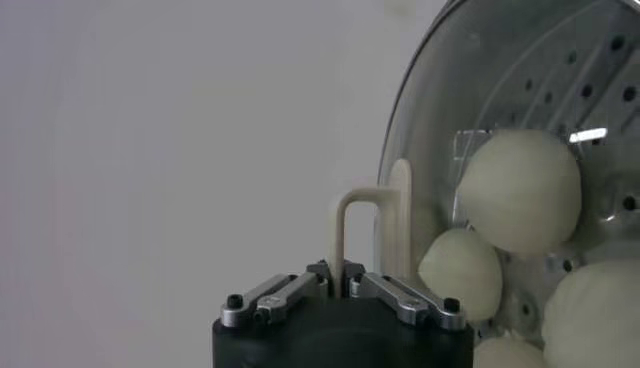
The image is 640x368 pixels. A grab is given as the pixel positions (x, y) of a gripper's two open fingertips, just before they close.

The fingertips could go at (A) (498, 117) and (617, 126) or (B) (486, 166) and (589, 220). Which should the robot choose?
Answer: B

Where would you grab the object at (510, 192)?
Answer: [[505, 258], [545, 120]]

